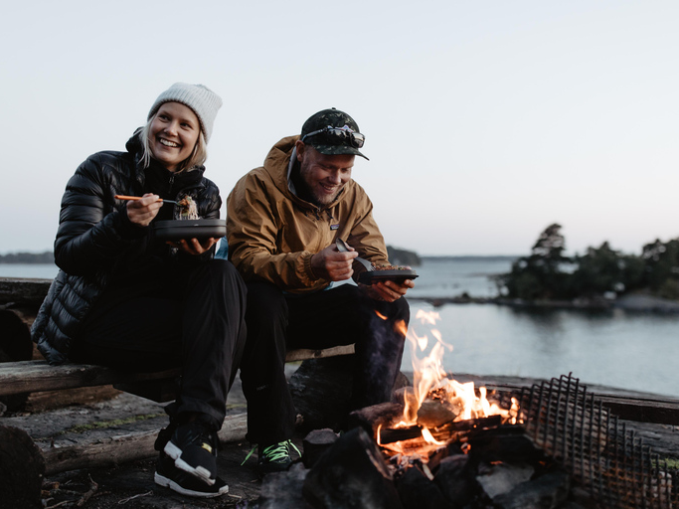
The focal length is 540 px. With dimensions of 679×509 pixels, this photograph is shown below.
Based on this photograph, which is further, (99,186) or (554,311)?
(554,311)

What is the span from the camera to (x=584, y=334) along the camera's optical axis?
40364mm

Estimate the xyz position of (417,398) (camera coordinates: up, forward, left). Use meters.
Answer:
(-0.66, 2.51, -0.36)

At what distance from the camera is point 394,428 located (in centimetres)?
234

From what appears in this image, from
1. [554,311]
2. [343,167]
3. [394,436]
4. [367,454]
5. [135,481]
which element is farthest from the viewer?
[554,311]

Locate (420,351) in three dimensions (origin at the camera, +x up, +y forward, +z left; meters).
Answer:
(-0.54, 3.02, -0.45)

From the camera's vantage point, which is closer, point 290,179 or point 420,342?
point 420,342

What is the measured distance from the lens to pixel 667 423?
329cm

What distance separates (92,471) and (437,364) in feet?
6.53

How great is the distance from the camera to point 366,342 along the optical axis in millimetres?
3481

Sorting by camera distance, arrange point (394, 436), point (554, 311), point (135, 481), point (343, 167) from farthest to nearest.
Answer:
point (554, 311) → point (343, 167) → point (135, 481) → point (394, 436)

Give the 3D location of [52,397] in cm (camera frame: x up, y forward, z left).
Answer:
(-117, 446, 236)

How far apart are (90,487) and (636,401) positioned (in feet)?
10.6

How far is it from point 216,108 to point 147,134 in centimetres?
45

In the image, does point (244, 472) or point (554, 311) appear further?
point (554, 311)

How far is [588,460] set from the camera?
203 cm

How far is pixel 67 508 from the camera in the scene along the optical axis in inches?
95.9

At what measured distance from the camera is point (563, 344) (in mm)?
35917

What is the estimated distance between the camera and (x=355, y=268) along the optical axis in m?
3.86

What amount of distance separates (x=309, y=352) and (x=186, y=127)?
1.63 metres

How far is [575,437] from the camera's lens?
2.09m

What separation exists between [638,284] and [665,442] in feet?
170

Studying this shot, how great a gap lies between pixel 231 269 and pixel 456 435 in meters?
1.36
